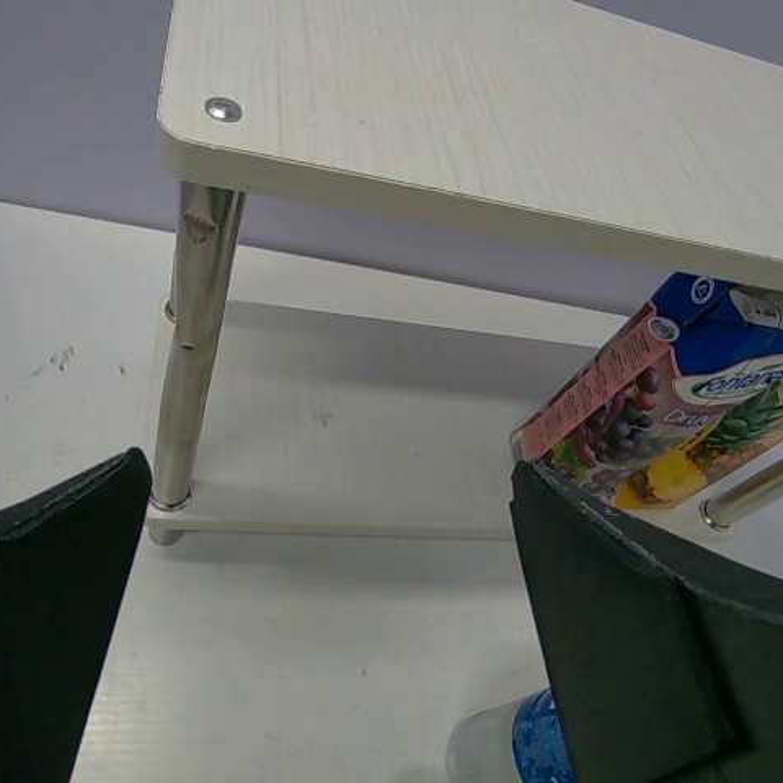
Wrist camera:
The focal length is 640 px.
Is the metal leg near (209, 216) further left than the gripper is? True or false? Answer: true
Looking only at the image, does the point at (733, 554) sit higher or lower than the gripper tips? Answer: lower
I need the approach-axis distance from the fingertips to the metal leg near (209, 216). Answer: 0.115m
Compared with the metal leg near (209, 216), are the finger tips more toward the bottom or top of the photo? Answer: bottom
